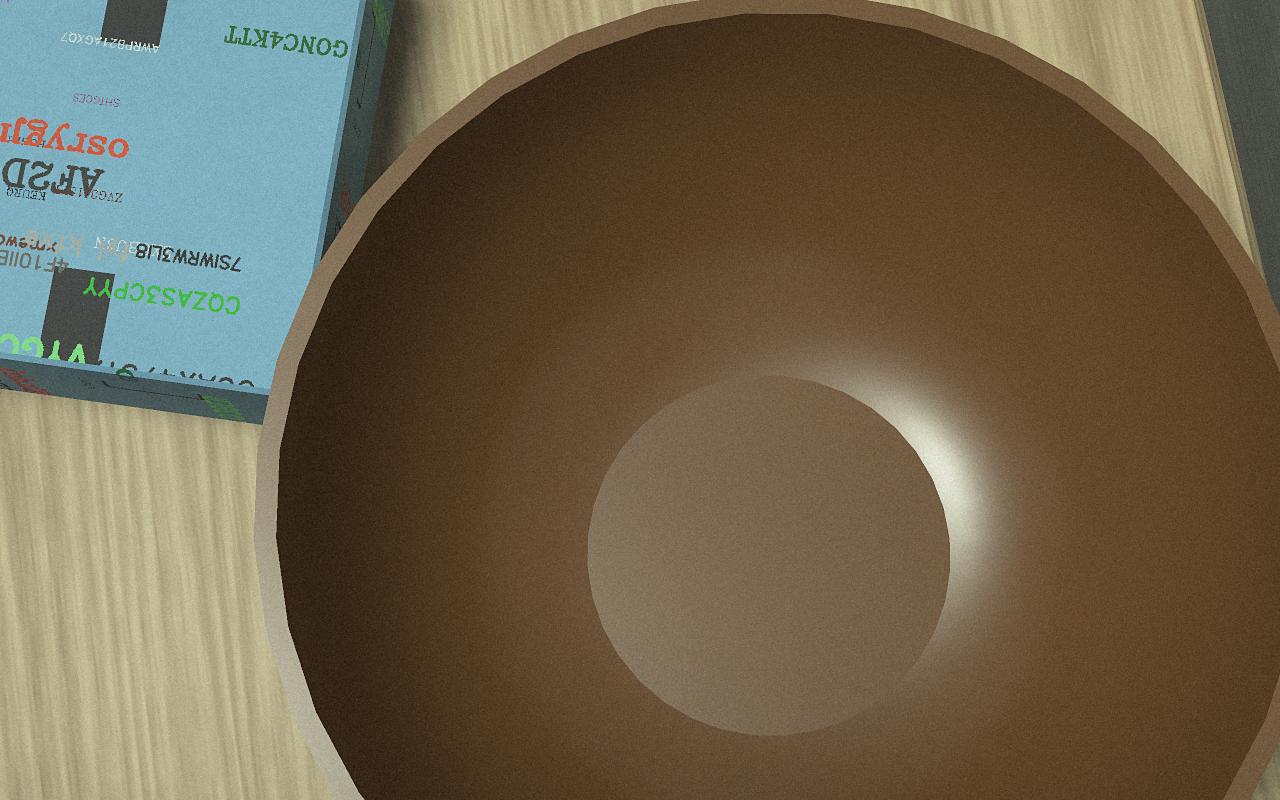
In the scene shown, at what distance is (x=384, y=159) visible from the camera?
1.251 ft

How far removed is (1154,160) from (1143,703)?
7.8cm

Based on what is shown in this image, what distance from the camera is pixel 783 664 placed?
1.182 feet

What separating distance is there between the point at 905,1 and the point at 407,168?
10.6cm

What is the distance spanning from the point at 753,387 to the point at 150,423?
96 millimetres

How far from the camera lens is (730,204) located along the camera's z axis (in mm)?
360

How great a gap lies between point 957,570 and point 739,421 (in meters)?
0.041

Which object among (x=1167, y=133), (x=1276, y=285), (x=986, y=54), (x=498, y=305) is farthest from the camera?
(x=1276, y=285)

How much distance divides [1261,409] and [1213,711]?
4.2cm

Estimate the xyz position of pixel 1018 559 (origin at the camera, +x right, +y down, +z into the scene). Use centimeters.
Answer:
(5.9, 2.5, 36.1)

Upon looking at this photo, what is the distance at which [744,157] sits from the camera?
1.162 ft

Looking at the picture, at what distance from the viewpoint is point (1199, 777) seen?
1.034 ft

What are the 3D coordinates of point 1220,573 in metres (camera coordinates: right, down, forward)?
(0.082, 0.025, 0.331)

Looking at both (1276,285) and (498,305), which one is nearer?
(498,305)

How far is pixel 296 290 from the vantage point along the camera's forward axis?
348 mm

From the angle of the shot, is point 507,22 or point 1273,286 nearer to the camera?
point 507,22

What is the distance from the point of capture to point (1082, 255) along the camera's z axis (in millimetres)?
345

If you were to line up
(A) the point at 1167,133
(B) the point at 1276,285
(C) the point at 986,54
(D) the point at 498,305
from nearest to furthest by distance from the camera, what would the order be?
(C) the point at 986,54
(D) the point at 498,305
(A) the point at 1167,133
(B) the point at 1276,285

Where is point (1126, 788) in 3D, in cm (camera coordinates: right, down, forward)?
(6.9, 5.5, 32.8)

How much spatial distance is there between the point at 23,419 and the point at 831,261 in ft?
0.430

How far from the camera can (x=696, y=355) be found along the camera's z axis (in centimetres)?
36.9

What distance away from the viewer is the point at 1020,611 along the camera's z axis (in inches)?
14.14
